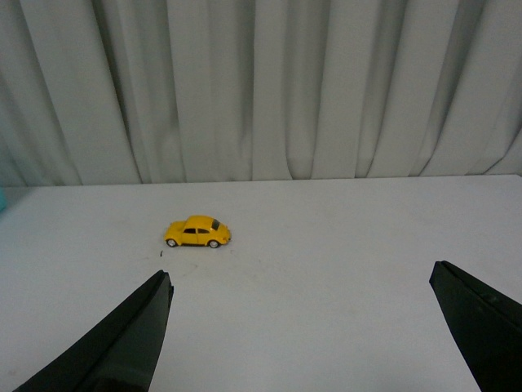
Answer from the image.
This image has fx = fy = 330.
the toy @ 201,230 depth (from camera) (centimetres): 47.9
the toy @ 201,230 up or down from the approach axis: down
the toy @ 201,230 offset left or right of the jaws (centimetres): left: 9.7
